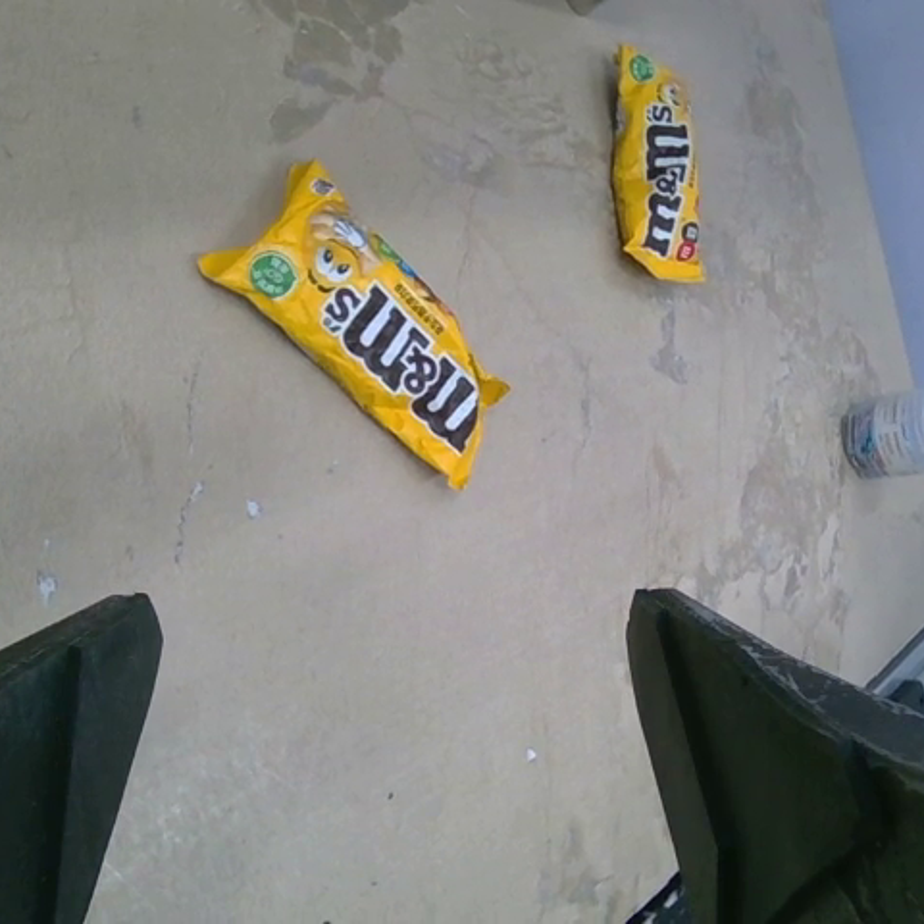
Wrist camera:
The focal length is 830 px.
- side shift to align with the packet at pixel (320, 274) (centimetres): left 3.3
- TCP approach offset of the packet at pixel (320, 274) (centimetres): 16.3
